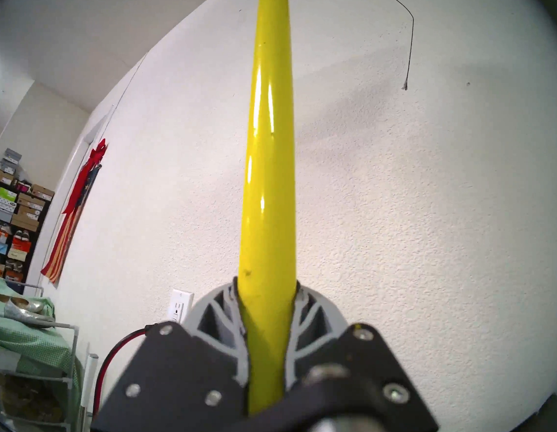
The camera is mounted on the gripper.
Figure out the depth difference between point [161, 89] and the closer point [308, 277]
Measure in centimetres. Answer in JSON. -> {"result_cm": 74.7}
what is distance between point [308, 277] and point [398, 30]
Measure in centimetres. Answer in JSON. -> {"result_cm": 49.1}
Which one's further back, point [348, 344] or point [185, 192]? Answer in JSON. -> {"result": "point [185, 192]"}
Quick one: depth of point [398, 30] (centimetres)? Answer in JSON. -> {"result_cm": 40.6}
